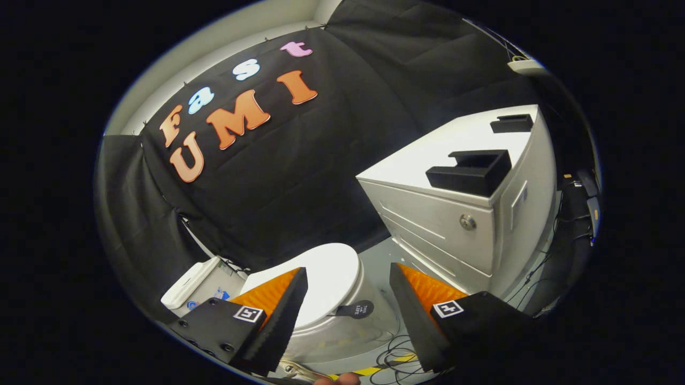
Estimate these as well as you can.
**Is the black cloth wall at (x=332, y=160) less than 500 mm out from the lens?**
No.

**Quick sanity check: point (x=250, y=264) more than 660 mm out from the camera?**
Yes.

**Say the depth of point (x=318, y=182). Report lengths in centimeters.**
112.1 cm from the camera.

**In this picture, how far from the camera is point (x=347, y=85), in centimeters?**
Estimated at 96.6 cm.

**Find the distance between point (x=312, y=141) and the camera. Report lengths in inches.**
40.4 in.

